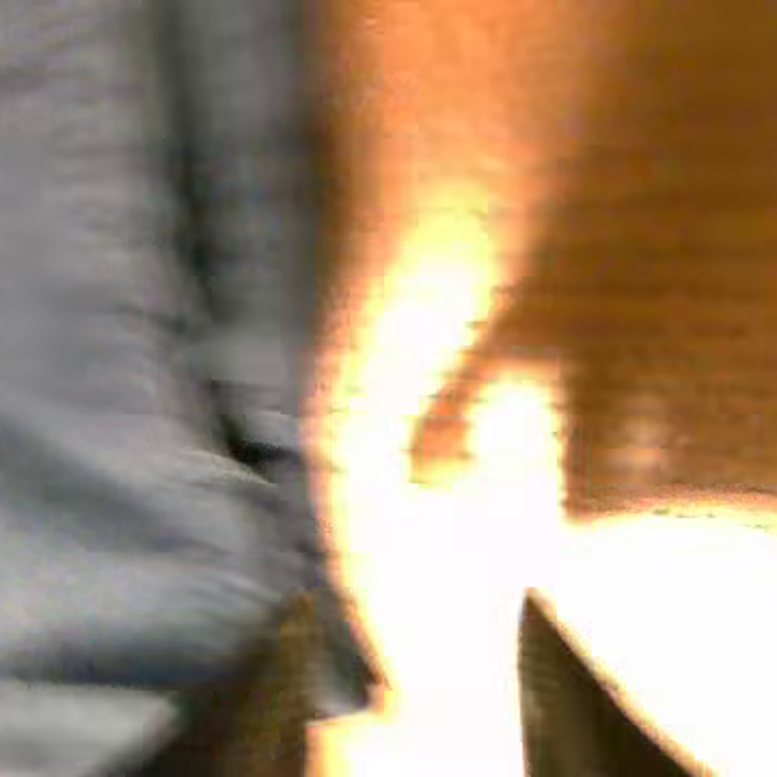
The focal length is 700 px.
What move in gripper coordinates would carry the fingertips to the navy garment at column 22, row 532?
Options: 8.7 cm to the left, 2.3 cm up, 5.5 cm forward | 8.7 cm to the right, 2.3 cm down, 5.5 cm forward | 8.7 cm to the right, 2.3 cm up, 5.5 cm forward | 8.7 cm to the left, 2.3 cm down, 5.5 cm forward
8.7 cm to the left, 2.3 cm down, 5.5 cm forward
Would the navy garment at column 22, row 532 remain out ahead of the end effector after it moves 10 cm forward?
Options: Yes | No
No
